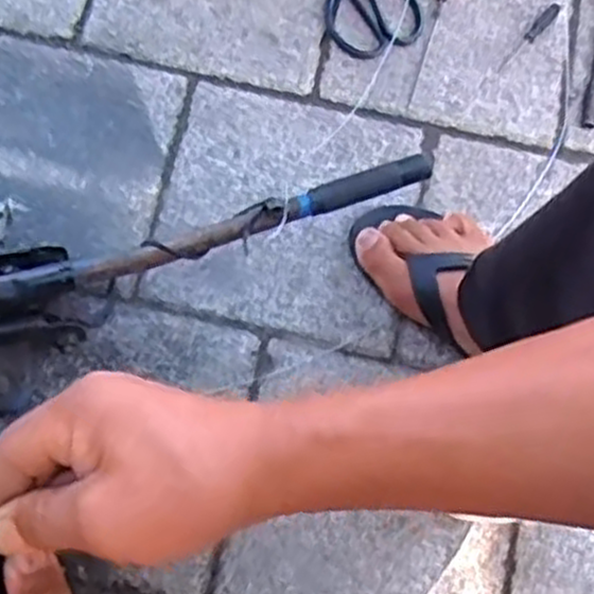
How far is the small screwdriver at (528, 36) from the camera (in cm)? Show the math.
Edge pixels: (561, 5), (495, 70)
Real size parallel to the image plane ≈ 9.6 cm
Size in pixels = sqrt((561 - 495)^2 + (70 - 5)^2) = 93 px
Focal length ≈ 830 px
Distance from the camera = focal length * real size / size in pixels = 830 * 9.6 / 93 = 85.7 cm
